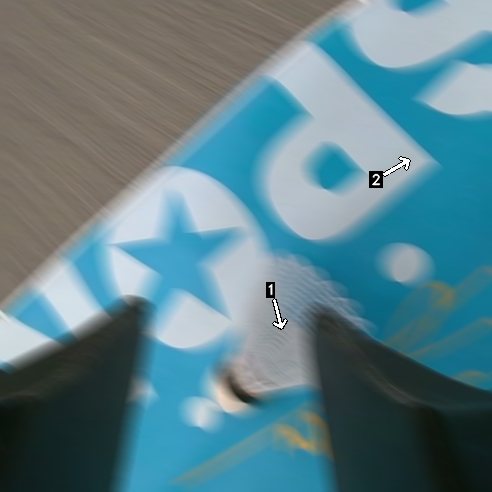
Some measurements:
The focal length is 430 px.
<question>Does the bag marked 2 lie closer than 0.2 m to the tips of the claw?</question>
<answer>yes</answer>
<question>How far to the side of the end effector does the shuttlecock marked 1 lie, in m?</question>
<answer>right by 0.025 m</answer>
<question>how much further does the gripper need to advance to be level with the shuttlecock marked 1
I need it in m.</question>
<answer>0.022 m</answer>
